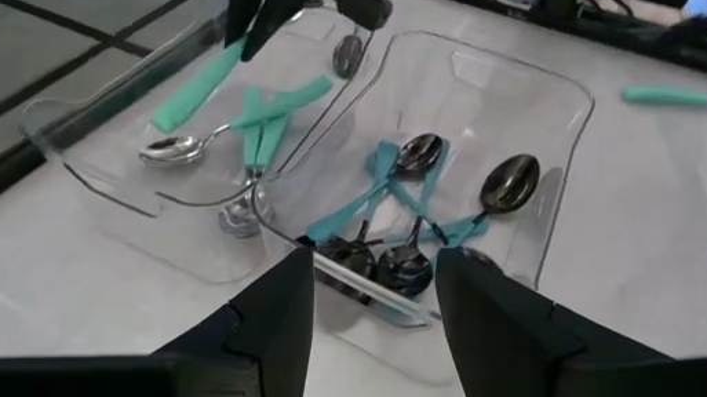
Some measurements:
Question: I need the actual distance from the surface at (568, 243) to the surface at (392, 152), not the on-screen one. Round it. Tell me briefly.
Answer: It's about 17 cm.

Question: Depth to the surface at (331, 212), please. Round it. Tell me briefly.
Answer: About 38 cm.

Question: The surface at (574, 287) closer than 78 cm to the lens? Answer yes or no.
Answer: yes

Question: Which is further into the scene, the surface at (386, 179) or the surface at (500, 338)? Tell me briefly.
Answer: The surface at (386, 179) is further away.

